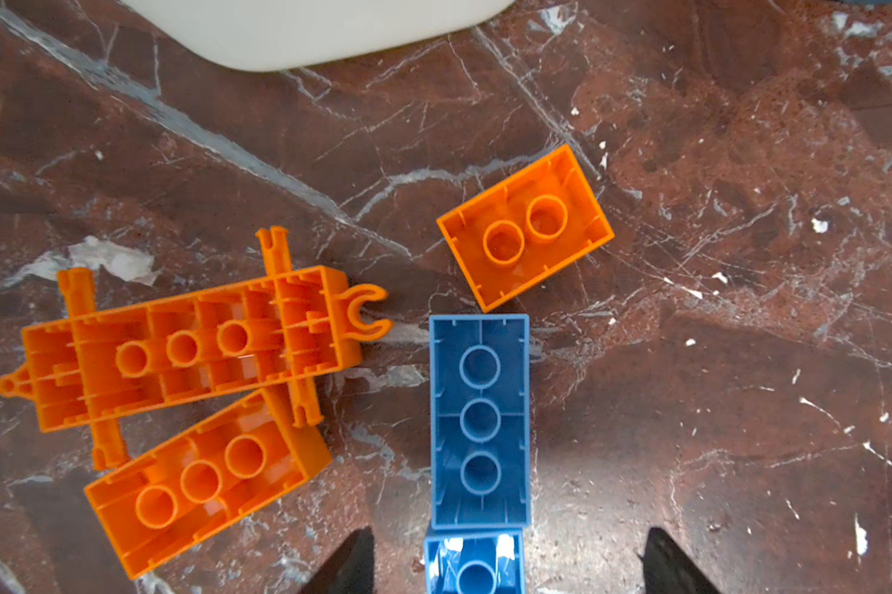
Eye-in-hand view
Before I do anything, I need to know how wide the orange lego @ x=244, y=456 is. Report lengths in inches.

Roughly 1.2 in

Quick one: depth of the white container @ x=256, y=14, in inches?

Roughly 4.4 in

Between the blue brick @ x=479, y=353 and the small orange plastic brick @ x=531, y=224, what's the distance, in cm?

Roughly 4.3 cm

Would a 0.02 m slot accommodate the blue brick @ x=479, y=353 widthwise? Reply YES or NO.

NO

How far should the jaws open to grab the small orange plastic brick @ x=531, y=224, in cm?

Roughly 3.2 cm

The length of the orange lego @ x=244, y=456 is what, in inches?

Roughly 2.6 in

